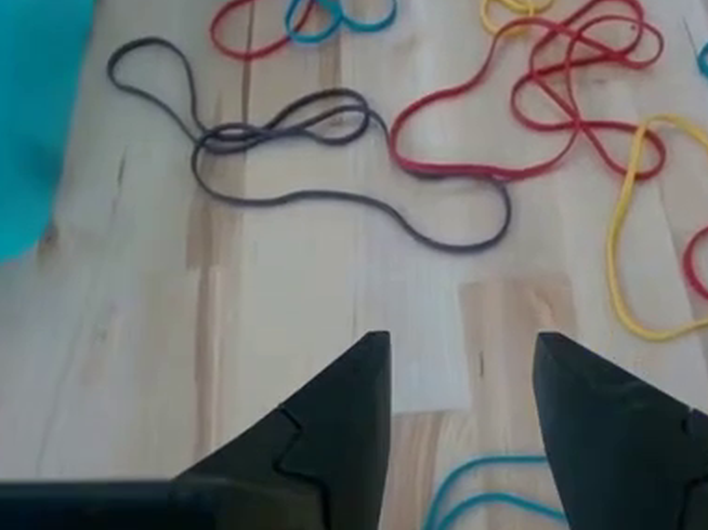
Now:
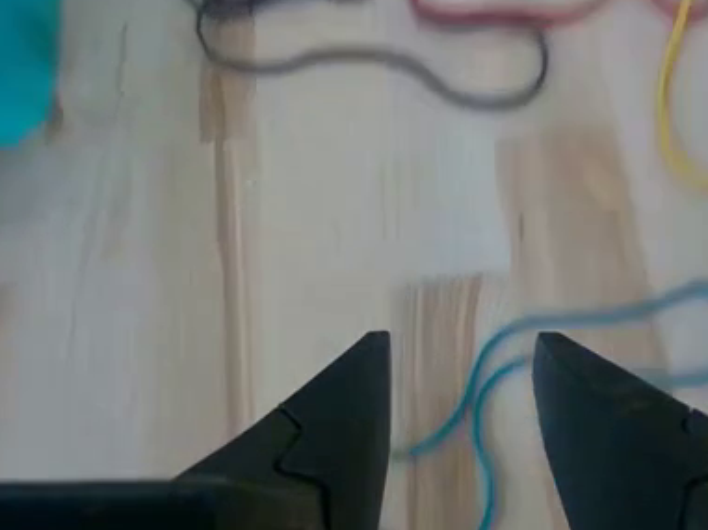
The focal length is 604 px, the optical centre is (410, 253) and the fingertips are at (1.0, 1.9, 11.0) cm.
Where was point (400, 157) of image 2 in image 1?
[372, 294]
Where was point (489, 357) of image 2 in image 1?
[448, 493]
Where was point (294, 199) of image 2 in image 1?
[271, 329]
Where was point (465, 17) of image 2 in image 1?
[437, 168]
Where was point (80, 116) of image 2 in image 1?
[74, 236]
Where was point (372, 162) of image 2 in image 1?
[346, 297]
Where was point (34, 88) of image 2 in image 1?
[34, 209]
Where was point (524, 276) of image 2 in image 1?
[483, 415]
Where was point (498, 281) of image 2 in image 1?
[458, 420]
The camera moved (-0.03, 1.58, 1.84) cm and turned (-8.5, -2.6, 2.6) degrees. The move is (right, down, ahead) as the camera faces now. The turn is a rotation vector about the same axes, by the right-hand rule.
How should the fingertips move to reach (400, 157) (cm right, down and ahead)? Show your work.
Match in image 1: (372, 294)
Lens distortion: small
With the camera's turn undone = (372, 294) rotated by (8.5, 2.6, -2.6) degrees = (399, 205)
Shift in y = 205 - 157 = 48 px
Pixels from centre = 205 - 253 = -48 px
Depth = (focal length · move down - pixels from centre · move ahead) / shift = (604 · 1.58 - (-48) · 1.84) / 48 = (954.32 - (-88.32)) / 48 = 1042.64 / 48 = 21.7 cm
Right of the camera = (x - centre x) · depth / focal length = (400 - 410) · 21.7 / 604 = -0.4 cm
Down from the camera = (y - centre y) · depth / focal length = (157 - 253) · 21.7 / 604 = -3.4 cm
Offset = (right, down, depth) - fingertips = (-0.4, -3.4, 21.7) - (1.0, 1.9, 11.0) = (-1.4, -5.3, 10.7) cm
Would the fingertips close on that exact spot? no
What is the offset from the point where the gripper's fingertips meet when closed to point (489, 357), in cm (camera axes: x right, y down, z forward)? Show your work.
Match in image 1: (448, 493)
Lens distortion: small
With the camera's turn undone = (448, 493) rotated by (8.5, 2.6, -2.6) degrees = (482, 393)
Shift in y = 393 - 357 = 36 px
Pixels from centre = 393 - 253 = 140 px
Depth = (focal length · move down - pixels from centre · move ahead) / shift = (604 · 1.58 - 140 · 1.84) / 36 = (954.32 - 257.6) / 36 = 696.72 / 36 = 19.4 cm
Right of the camera = (x - centre x) · depth / focal length = (489 - 410) · 19.4 / 604 = 2.5 cm
Down from the camera = (y - centre y) · depth / focal length = (357 - 253) · 19.4 / 604 = 3.3 cm
Offset = (right, down, depth) - fingertips = (2.5, 3.3, 19.4) - (1.0, 1.9, 11.0) = (1.5, 1.4, 8.4) cm
Would the fingertips close on that exact spot? no
